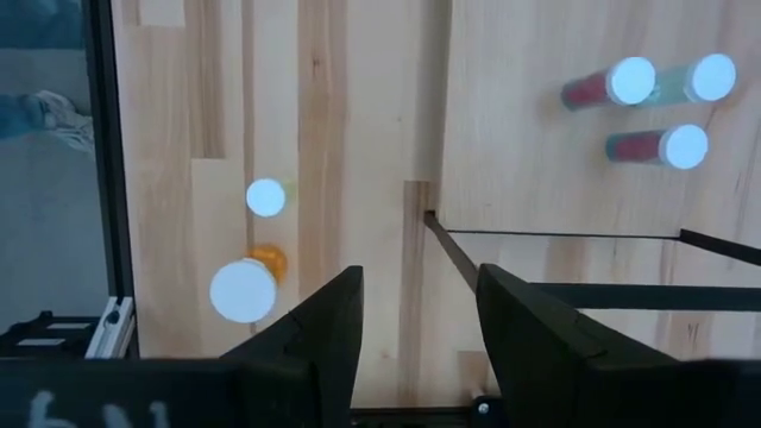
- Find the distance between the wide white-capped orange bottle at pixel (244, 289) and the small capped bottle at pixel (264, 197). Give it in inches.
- 2.6 inches.
